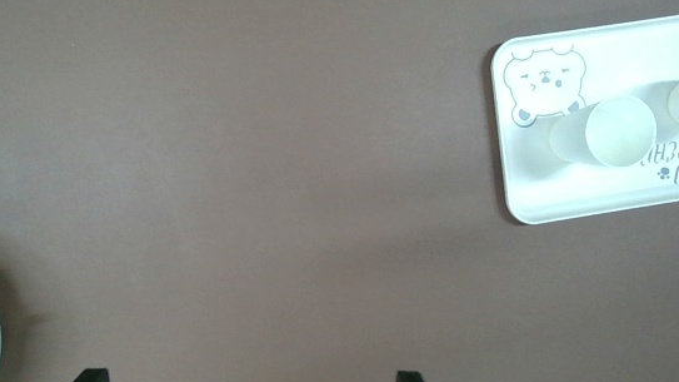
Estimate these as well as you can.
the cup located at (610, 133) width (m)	0.067
